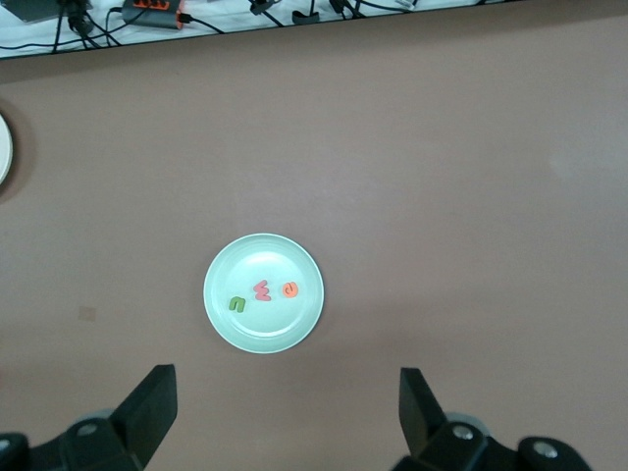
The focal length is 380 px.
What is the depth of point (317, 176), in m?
0.651
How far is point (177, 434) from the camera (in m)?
0.654
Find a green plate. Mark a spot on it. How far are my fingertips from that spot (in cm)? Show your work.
Where the fingertips would meet: pixel (291, 375), depth ≈ 16.4 cm
Green plate: pixel (262, 289), depth ≈ 64.5 cm
Forward = object depth - fingertip depth = 64.5 - 16.4 = 48.1 cm
Right of the fingertips ≈ -8.1 cm
Down from the fingertips ≈ 3.0 cm
Total distance = √(forward² + right² + down²) = √(48.1² + (-8.1)² + 3.0²) = 48.9 cm
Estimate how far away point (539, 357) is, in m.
0.639
